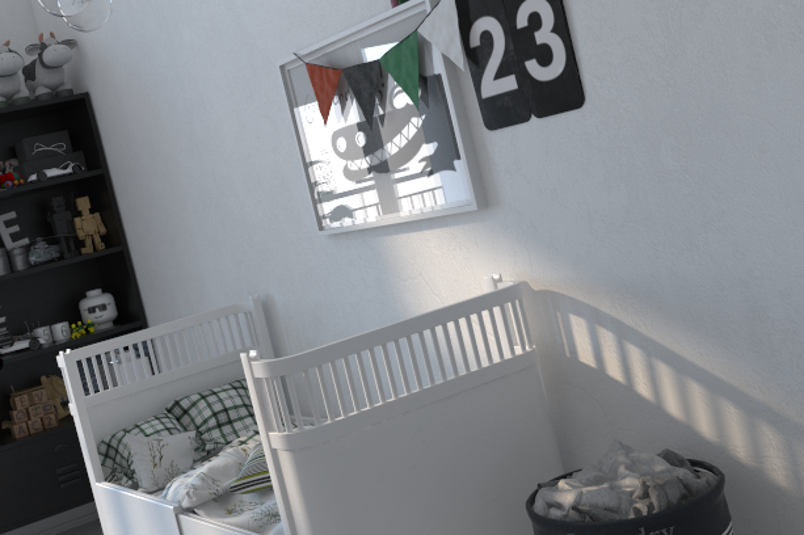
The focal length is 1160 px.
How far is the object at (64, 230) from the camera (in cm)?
461.5
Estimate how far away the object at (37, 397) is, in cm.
456.5
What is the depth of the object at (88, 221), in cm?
459.5
